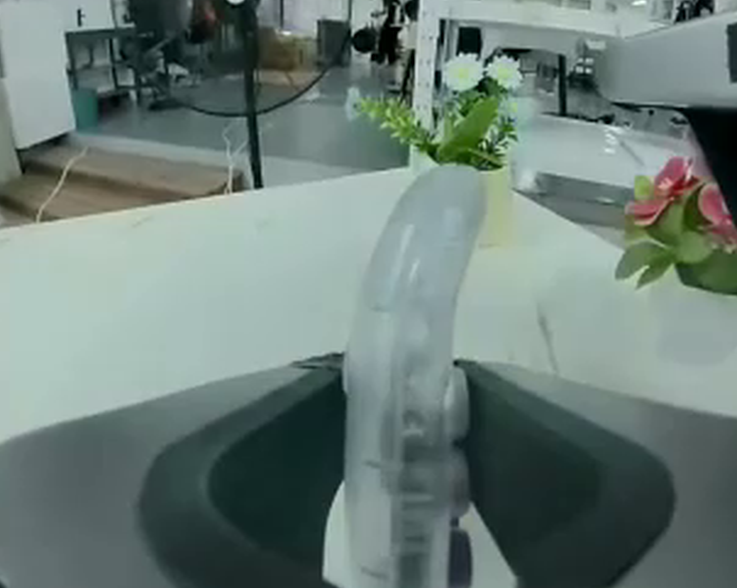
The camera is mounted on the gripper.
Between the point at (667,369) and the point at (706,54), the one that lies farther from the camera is the point at (667,369).
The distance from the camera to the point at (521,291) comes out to 30.1 centimetres.
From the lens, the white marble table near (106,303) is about 28.9 centimetres away.
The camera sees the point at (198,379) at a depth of 23.9 centimetres.
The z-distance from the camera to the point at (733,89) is 7.2 centimetres.
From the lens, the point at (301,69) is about 107.8 centimetres away.
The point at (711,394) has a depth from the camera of 20.2 centimetres.
